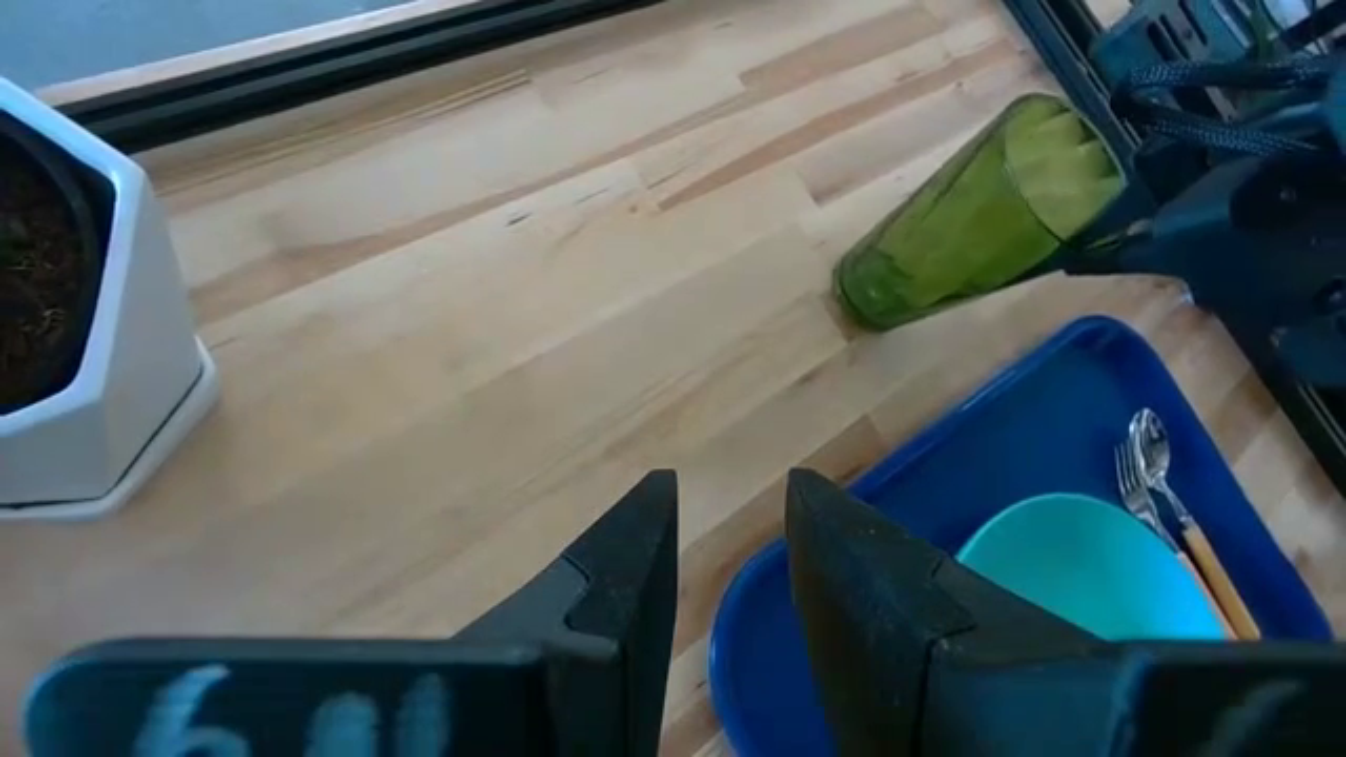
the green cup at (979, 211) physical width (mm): 72
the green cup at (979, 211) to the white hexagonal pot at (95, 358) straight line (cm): 37
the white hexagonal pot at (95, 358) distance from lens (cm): 19
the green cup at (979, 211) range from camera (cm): 35
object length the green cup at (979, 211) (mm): 172
